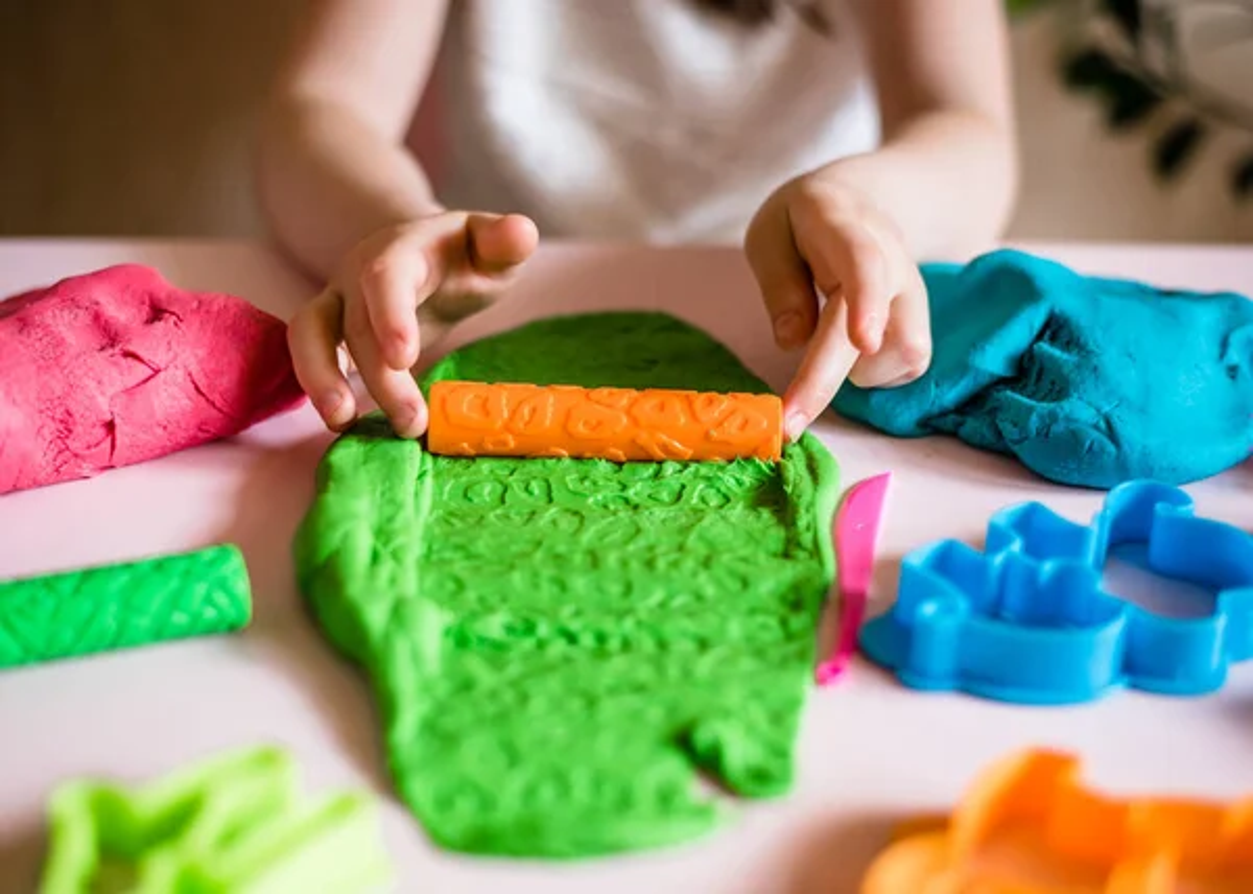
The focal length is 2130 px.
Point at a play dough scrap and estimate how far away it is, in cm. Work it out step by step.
Pixel: (577, 606)
Edge pixels: (297, 560), (811, 644)
Size in the image = √((811 − 297)² + (644 − 560)²) = 521 px
True size ≈ 12.0 cm
Depth = focal length × true size ÷ size in the image = 2130 × 12.0 ÷ 521 = 49.1 cm
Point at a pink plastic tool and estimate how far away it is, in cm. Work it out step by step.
Pixel: (855, 565)
Edge pixels: (830, 681), (869, 479)
Size in the image = √((869 − 830)² + (681 − 479)²) = 206 px
True size ≈ 5.1 cm
Depth = focal length × true size ÷ size in the image = 2130 × 5.1 ÷ 206 = 52.7 cm
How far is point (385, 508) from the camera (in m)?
0.526
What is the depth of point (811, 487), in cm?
54.6
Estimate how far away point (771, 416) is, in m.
0.560
